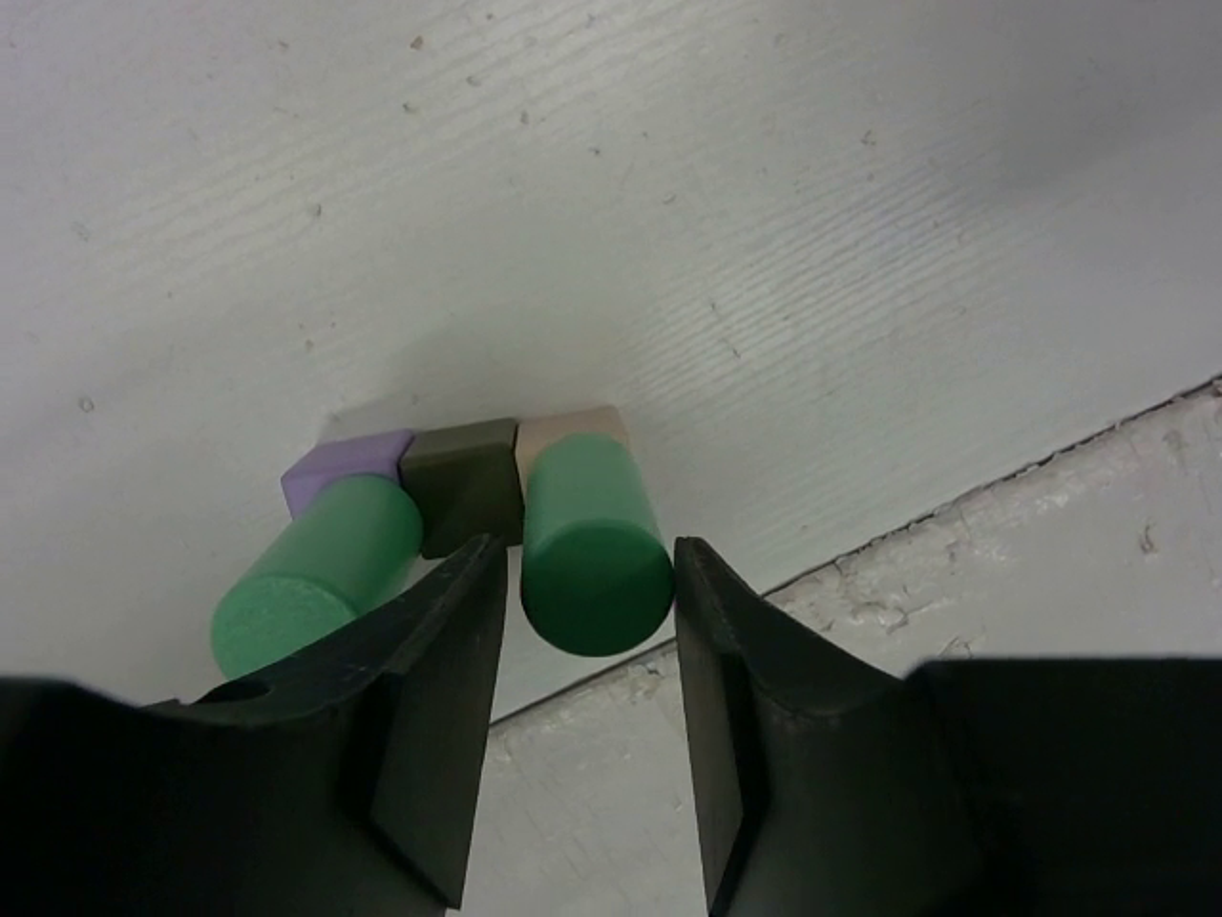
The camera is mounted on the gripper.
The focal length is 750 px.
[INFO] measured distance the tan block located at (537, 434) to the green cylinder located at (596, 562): 68mm.
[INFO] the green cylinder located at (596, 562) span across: 26mm.
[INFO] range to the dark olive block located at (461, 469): 189mm.
